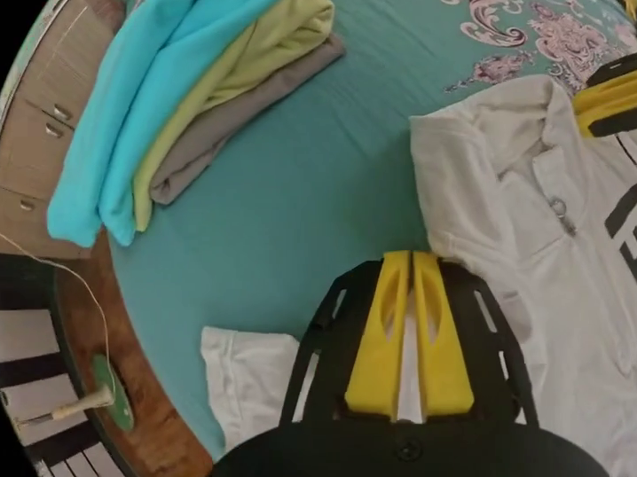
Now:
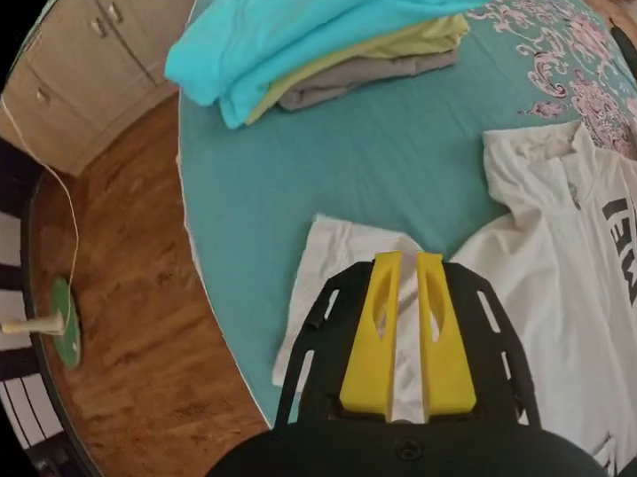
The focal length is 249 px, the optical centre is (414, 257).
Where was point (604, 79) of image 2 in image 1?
[579, 8]
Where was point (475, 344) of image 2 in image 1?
on the gripper
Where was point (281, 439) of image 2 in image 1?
on the gripper
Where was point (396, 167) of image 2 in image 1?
[276, 236]
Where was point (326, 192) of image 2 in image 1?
[216, 289]
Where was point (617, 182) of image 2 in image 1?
[626, 147]
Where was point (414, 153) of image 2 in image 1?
[296, 209]
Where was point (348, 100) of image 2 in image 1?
[220, 163]
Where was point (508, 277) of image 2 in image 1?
hidden
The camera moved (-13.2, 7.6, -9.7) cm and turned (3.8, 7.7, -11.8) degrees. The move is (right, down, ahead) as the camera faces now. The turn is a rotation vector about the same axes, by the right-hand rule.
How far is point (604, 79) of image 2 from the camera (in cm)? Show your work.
In image 1: (579, 8)
Lens distortion: too large to triangulate
Depth ~ 46.8 cm
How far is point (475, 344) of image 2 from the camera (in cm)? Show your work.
In image 1: it moves with the camera, so can't triangulate
Depth ~ 7.7 cm
